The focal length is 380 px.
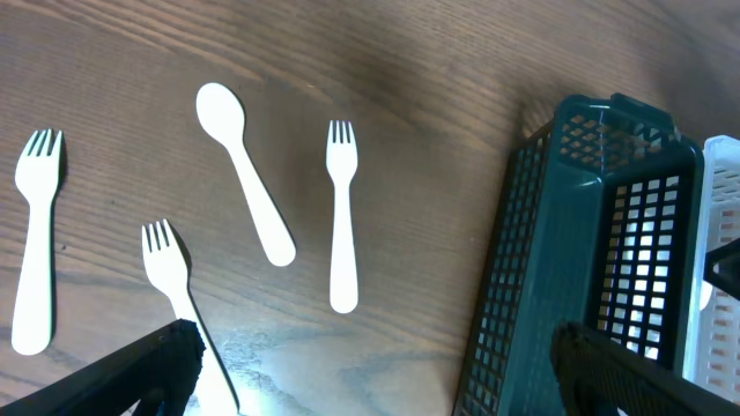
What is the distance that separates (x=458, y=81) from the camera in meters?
0.350

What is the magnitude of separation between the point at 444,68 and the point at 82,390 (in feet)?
1.142

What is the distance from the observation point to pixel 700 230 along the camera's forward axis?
27.1 cm

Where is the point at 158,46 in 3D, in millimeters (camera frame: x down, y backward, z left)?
(-132, -303, 175)

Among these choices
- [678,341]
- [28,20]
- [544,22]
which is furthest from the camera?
[544,22]

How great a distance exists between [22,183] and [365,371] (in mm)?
289

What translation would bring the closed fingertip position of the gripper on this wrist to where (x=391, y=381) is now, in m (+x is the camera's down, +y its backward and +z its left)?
(0.106, -0.207, -0.015)

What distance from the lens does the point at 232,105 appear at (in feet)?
1.008

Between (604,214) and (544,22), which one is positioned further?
(544,22)

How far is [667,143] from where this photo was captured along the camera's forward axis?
0.282 metres

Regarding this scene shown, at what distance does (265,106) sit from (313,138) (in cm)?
4.8

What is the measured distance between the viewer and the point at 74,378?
0.066 m

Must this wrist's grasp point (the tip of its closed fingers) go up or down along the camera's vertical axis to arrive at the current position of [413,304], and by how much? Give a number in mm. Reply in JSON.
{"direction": "down", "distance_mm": 46}

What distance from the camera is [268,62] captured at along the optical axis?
12.54 inches

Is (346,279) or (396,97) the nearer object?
(346,279)

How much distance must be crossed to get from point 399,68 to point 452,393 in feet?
0.937

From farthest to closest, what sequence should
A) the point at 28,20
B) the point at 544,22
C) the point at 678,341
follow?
1. the point at 544,22
2. the point at 28,20
3. the point at 678,341

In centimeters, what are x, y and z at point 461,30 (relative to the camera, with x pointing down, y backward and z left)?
(-17.1, -35.8, -8.5)

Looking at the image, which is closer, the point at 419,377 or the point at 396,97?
the point at 419,377

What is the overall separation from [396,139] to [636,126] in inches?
7.22

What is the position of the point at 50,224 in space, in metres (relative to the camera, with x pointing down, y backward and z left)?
(0.012, -0.269, 0.235)

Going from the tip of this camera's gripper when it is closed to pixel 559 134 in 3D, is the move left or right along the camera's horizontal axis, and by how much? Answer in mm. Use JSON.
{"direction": "right", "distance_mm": 134}

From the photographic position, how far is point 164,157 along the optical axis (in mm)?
292

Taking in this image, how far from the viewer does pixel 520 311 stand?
0.252 meters

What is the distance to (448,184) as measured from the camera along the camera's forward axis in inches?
13.16

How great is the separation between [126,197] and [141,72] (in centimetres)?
10.2

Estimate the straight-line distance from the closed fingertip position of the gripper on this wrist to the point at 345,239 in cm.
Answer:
21.6
